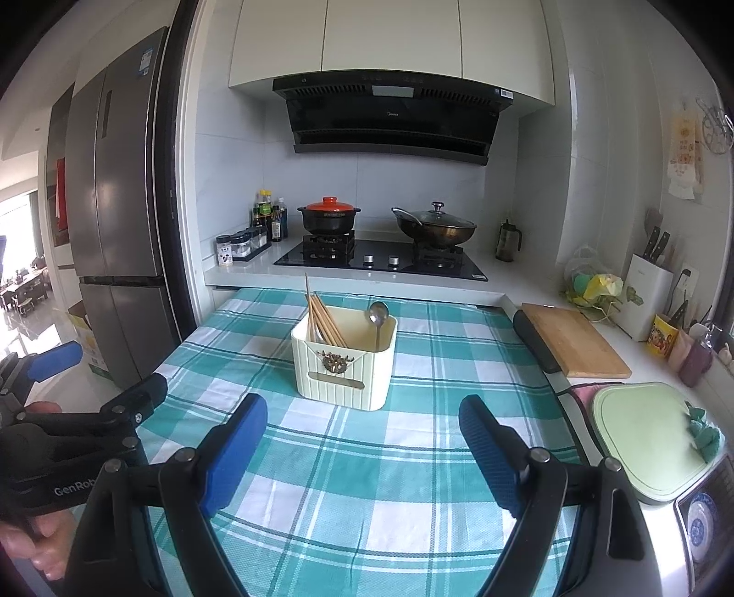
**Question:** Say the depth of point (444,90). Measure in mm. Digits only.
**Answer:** 729

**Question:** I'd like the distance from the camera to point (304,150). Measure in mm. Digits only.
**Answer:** 1130

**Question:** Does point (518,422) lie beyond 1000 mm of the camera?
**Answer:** no

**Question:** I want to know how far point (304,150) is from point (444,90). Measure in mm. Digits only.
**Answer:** 689

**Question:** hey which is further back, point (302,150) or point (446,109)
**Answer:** point (302,150)

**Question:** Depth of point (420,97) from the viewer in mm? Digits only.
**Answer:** 840

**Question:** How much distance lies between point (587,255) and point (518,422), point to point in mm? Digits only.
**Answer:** 731

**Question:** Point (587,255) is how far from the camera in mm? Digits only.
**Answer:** 747

